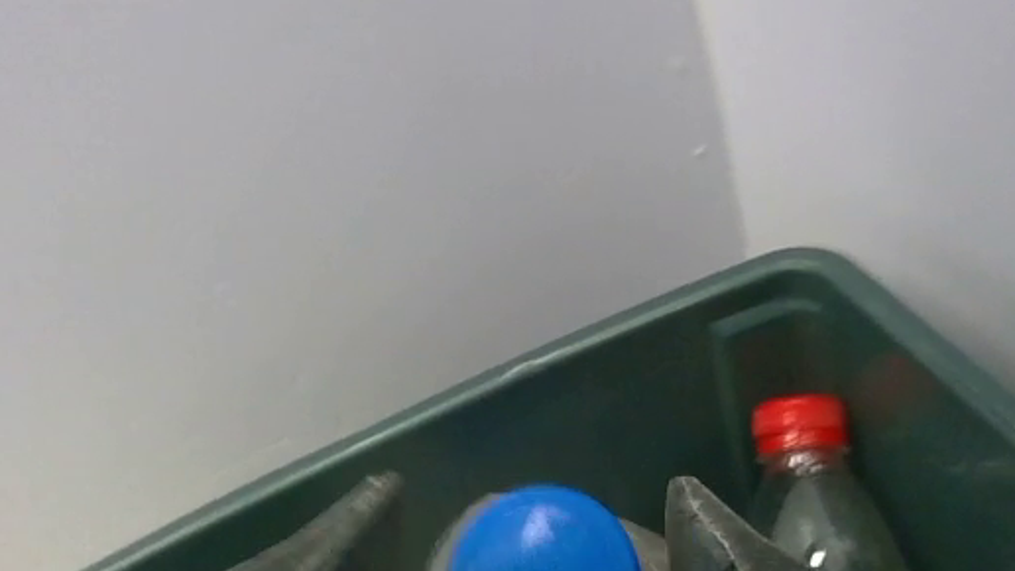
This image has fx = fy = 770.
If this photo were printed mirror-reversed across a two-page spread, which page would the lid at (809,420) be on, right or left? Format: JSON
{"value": "left"}
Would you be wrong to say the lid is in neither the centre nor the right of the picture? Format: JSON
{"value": "yes"}
